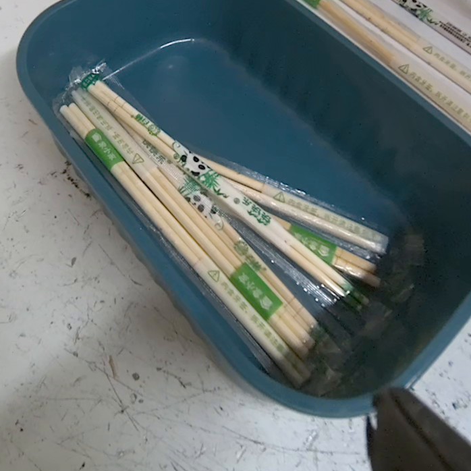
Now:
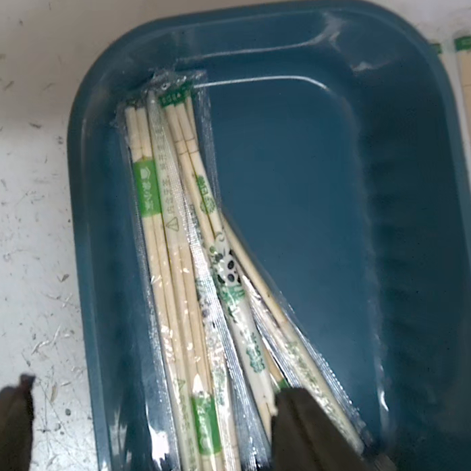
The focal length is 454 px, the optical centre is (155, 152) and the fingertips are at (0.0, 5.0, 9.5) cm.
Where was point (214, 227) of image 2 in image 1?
[168, 142]
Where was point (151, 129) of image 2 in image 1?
[85, 111]
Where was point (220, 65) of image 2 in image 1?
[113, 55]
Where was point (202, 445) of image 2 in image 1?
[263, 309]
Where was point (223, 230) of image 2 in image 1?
[175, 140]
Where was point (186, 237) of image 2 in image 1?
[152, 163]
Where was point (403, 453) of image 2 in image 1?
[415, 216]
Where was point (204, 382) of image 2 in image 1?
[233, 260]
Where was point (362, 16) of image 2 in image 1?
out of view
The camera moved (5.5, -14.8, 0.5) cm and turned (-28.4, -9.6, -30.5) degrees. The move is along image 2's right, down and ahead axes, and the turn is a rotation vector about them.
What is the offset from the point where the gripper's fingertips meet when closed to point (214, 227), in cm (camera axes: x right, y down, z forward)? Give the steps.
Same point in image 1: (168, 142)
Lens distortion: small
With the camera's turn undone = (168, 142) rotated by (28.4, 9.6, 30.5) degrees = (320, -65)
Shift in y = -65 - 227 = -292 px
Pixels from centre = -65 - 152 = -217 px
Depth = (focal length * move down - pixels from centre * move ahead) / shift = (454 * (-14.8) - (-217) * 0.5) / (-292) = (-6719.2 - (-108.5)) / (-292) = -6610.7 / (-292) = 22.6 cm
Right of the camera ~ 2.9 cm
Down from the camera ~ 3.5 cm
From the fingertips = (right, down, depth) - fingertips = (2.9, 3.5, 22.6) - (0.0, 5.0, 9.5) = (2.9, -1.5, 13.1) cm
Between the fingers? no
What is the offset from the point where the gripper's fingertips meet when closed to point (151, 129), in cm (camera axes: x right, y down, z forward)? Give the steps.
Same point in image 1: (85, 111)
Lens distortion: small
With the camera's turn undone = (85, 111) rotated by (28.4, 9.6, 30.5) degrees = (258, -153)
Shift in y = -153 - 129 = -282 px
Pixels from centre = -153 - 152 = -305 px
Depth = (focal length * move down - pixels from centre * move ahead) / shift = (454 * (-14.8) - (-305) * 0.5) / (-282) = (-6719.2 - (-152.5)) / (-282) = -6566.7 / (-282) = 23.3 cm
Right of the camera = (x - centre x) * depth / focal length = (151 - 155) * 23.3 / 454 = -0.2 cm
Down from the camera = (y - centre y) * depth / focal length = (129 - 152) * 23.3 / 454 = -1.2 cm
From the fingertips = (right, down, depth) - fingertips = (-0.2, -1.2, 23.3) - (0.0, 5.0, 9.5) = (-0.2, -6.2, 13.8) cm
Between the fingers? no
